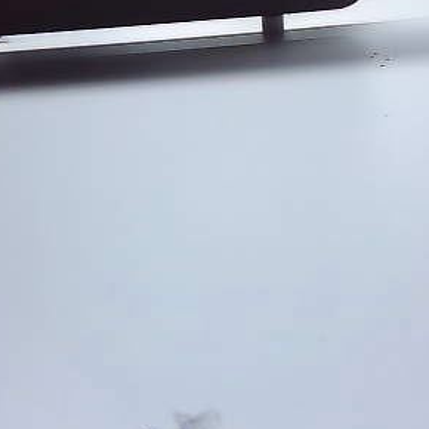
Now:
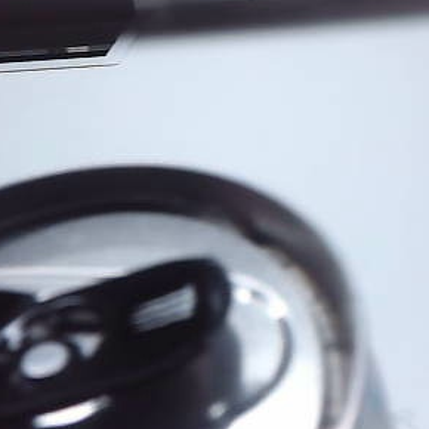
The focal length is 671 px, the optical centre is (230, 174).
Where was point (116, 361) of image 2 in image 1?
out of view
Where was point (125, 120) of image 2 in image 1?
out of view
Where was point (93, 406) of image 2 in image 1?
out of view
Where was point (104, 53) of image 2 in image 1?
out of view
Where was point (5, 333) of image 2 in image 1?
out of view
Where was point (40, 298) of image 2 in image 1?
out of view
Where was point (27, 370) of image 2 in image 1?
out of view
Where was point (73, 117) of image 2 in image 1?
out of view
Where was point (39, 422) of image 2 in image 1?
out of view
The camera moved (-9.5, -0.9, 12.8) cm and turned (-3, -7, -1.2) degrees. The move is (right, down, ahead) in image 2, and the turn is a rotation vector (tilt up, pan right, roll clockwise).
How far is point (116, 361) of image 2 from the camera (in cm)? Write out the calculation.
Same point in image 1: out of view, so can't triangulate
Depth ≈ 24.8 cm
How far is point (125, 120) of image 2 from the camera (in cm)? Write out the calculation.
Same point in image 1: out of view, so can't triangulate
Depth ≈ 41.1 cm
